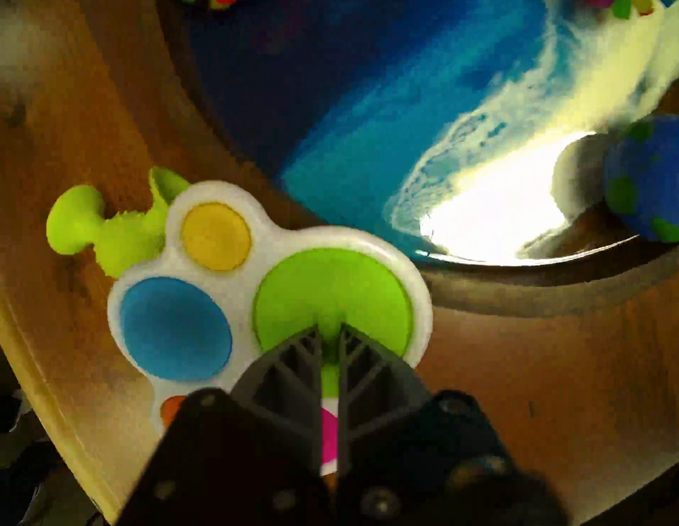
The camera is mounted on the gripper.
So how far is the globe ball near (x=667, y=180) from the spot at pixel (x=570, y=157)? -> 6.2 centimetres
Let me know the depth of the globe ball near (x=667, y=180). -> 12.9 centimetres
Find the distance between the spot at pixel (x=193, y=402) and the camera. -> 7.7 centimetres
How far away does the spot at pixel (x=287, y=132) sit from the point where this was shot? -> 20.4 centimetres
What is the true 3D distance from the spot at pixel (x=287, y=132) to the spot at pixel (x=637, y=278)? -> 20.9 centimetres
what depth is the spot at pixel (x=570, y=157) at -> 18.5 centimetres
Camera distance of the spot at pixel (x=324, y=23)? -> 19.1 centimetres
